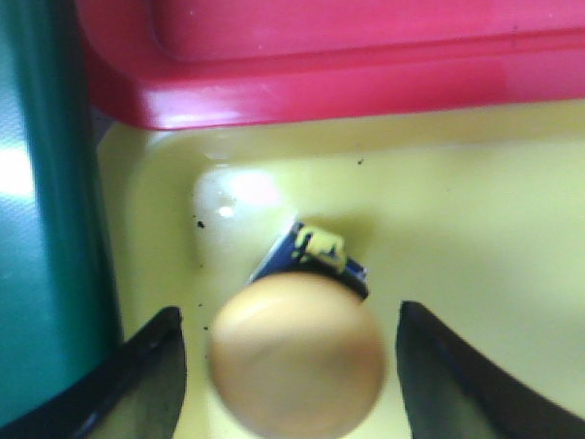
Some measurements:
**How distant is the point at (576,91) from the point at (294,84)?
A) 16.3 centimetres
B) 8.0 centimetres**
B

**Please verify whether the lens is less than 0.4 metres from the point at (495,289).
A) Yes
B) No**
A

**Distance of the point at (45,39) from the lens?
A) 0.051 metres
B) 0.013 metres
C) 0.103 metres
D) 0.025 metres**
C

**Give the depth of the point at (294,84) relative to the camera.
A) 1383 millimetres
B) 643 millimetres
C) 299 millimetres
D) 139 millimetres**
D

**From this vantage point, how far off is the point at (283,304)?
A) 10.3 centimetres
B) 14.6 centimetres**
A

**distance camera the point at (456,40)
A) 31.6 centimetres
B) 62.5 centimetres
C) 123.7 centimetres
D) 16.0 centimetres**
D

